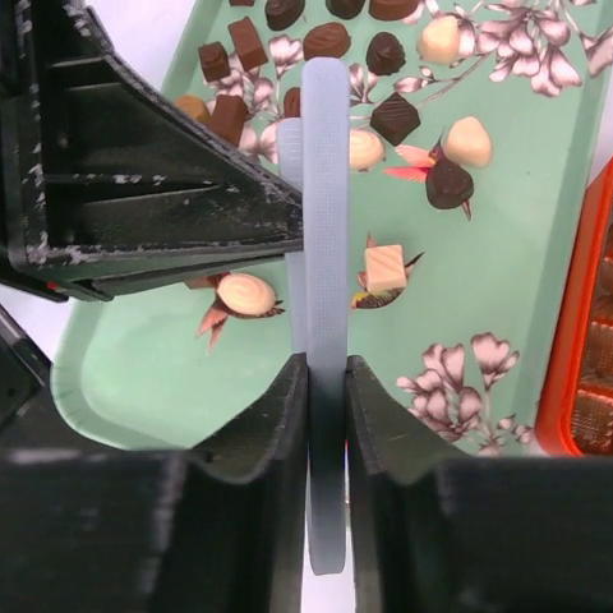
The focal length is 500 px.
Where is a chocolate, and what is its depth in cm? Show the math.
Location: (386, 54)
Endpoints: (386, 32), (386, 74)
Span in the image = 74 - 32 = 42 px
Physical span ≈ 2.8 cm
Distance from the camera = focal length × physical span / span in the image = 500 × 2.8 / 42 = 33.3 cm
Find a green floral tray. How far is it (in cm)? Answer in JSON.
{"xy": [457, 344], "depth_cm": 31.6}
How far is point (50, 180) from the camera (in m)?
0.135
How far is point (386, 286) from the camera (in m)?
0.323
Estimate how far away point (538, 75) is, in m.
0.347
